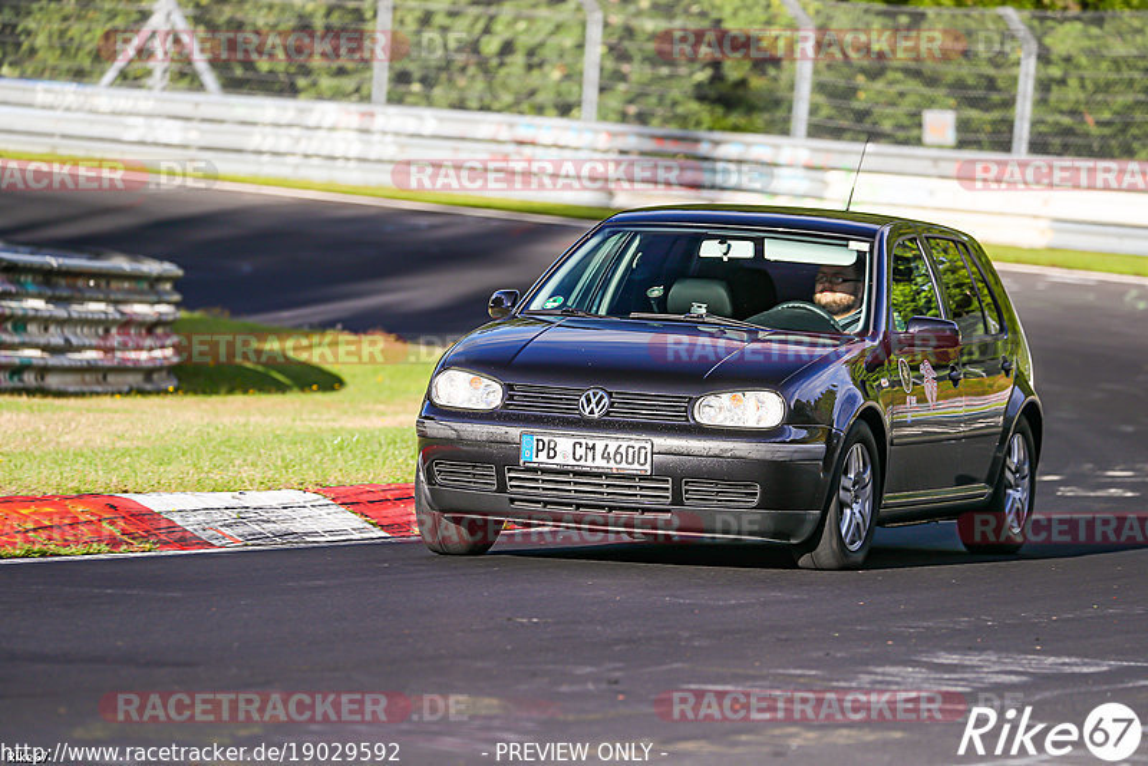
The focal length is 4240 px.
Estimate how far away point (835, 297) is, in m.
19.78
